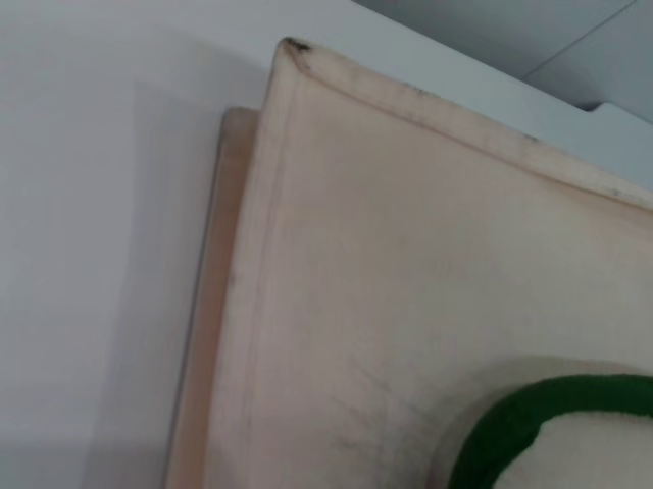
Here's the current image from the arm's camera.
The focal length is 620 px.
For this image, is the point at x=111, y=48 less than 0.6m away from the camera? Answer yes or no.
yes
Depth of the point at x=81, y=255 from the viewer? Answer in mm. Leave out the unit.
227
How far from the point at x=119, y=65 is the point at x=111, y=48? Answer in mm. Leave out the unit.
8
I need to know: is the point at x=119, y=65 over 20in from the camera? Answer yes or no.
no
